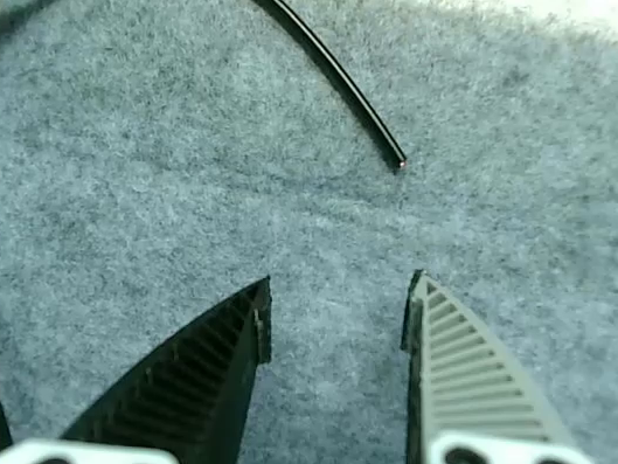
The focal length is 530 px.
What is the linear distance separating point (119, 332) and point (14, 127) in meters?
0.063

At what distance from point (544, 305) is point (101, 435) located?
0.103 m

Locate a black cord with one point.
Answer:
(312, 53)

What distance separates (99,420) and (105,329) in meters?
0.066

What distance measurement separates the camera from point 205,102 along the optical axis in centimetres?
13.6

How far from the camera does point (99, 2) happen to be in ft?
0.450

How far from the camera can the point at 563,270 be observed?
13.0cm

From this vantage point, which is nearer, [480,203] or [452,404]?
[452,404]

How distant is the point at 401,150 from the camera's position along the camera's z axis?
12.8 centimetres

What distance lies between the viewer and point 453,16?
5.00 inches

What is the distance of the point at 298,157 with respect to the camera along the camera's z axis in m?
0.135

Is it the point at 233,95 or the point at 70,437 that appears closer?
the point at 70,437

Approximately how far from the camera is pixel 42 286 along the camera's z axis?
14.7cm

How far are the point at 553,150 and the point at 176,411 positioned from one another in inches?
4.02

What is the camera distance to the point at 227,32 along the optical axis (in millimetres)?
134

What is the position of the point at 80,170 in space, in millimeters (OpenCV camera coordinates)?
(-62, -17, 143)

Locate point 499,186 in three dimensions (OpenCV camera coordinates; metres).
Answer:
(0.046, -0.011, 0.130)
